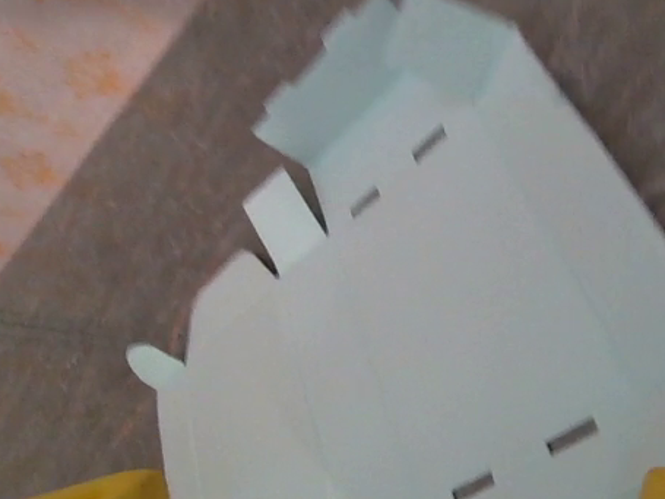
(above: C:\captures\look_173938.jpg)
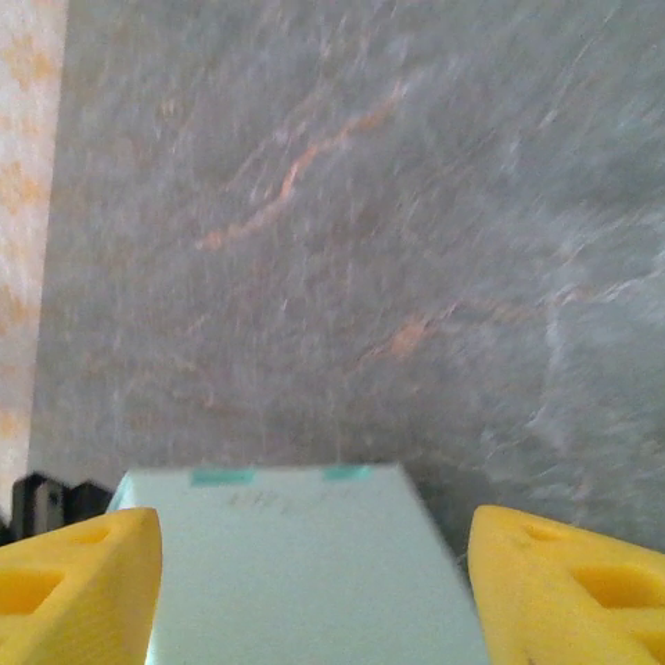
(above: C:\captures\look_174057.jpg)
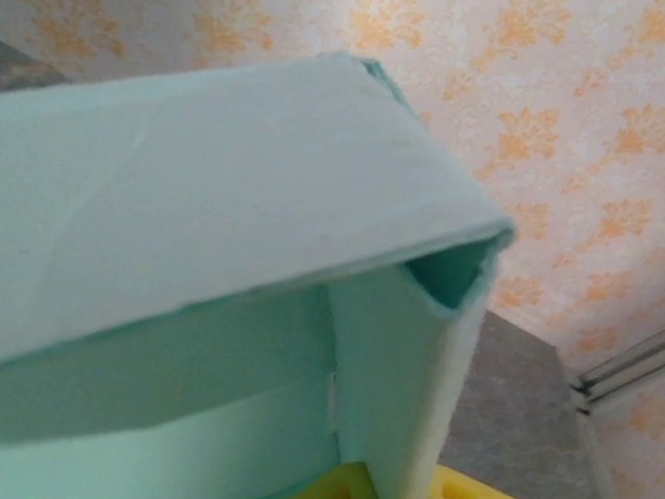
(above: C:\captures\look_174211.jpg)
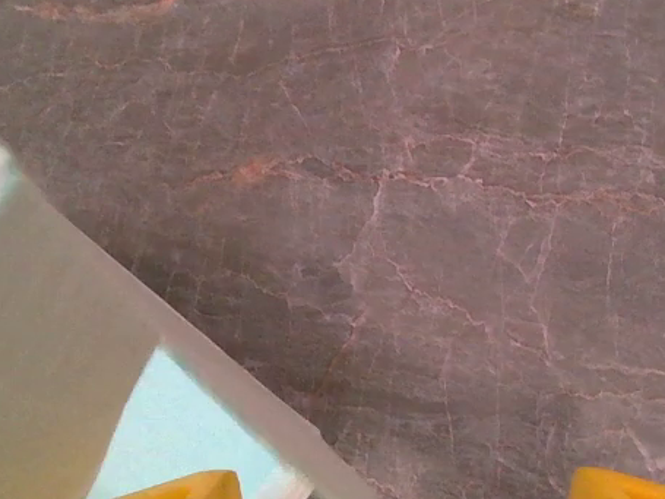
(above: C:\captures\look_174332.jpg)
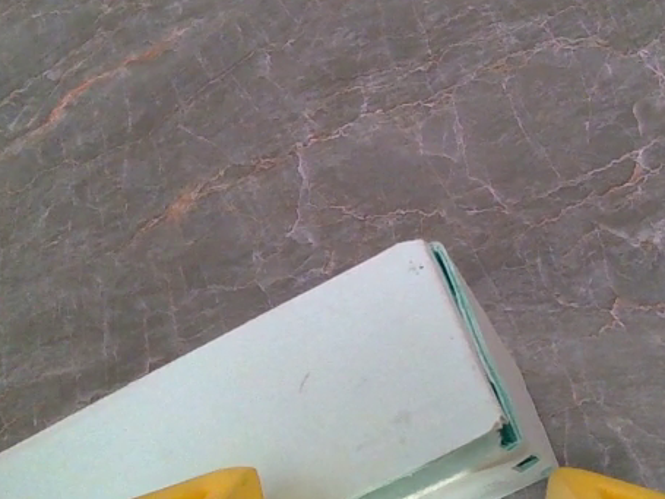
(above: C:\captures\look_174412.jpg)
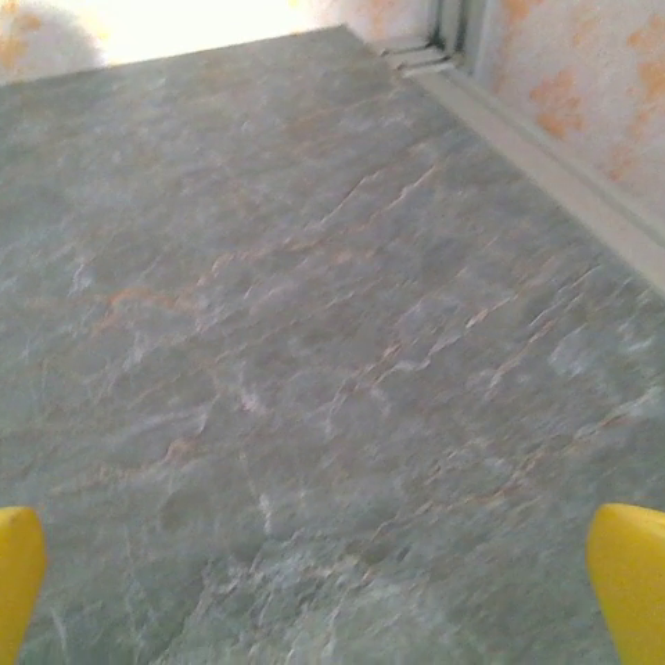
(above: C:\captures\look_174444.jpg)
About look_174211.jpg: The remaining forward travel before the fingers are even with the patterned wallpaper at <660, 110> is 37.3 cm.
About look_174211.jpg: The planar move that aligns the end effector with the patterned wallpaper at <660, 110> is 19.4 cm to the right and 0.0 cm up.
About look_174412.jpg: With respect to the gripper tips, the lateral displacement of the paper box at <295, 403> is 2.0 cm to the left.
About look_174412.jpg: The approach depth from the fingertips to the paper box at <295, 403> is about 1.5 cm.
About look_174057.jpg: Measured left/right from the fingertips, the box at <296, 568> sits 0.5 cm to the left.
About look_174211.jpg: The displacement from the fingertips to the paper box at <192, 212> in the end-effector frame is 1.9 cm to the left, 5.5 cm up and 2.0 cm back.
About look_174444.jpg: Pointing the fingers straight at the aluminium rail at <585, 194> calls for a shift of 15.0 cm to the right and 0.9 cm up.
